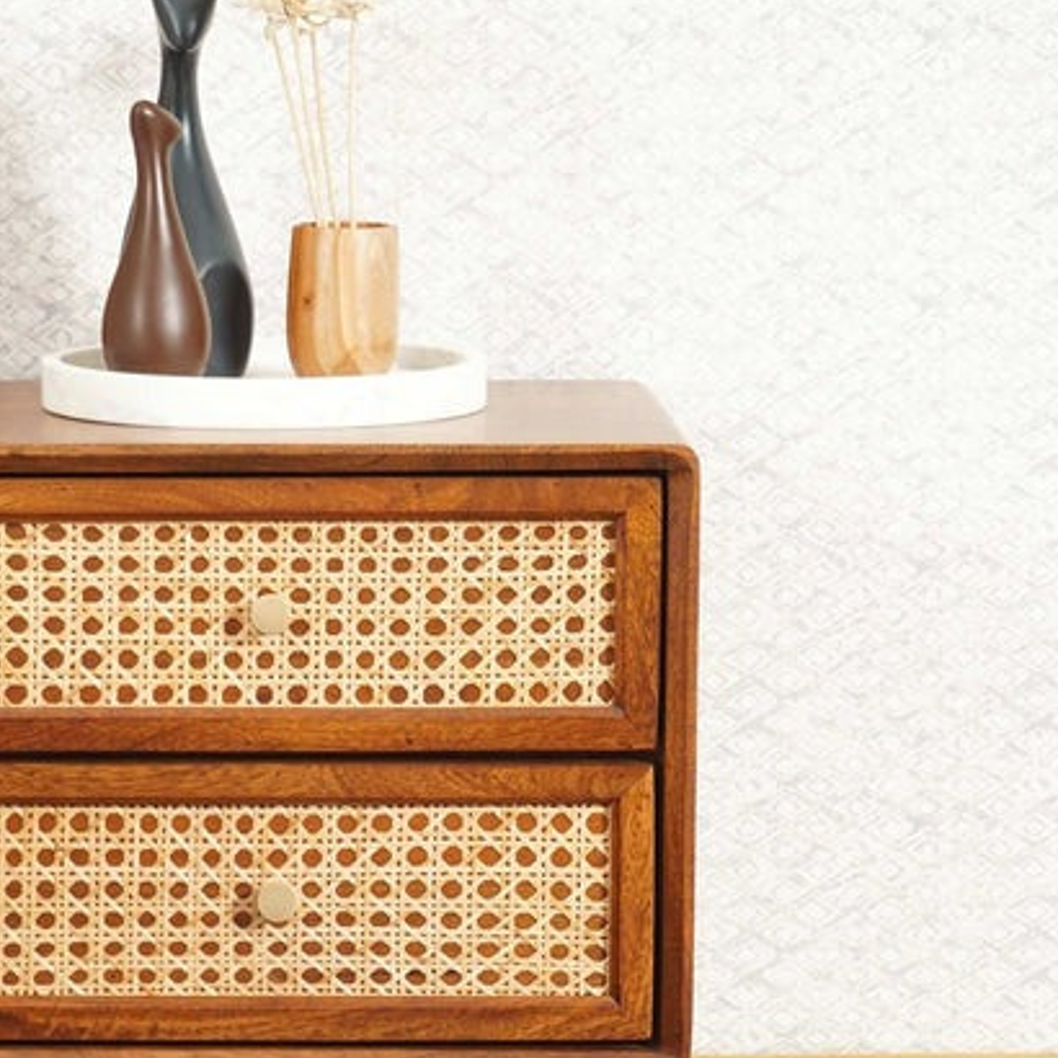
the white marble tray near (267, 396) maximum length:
27 cm.
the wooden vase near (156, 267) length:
17 cm.
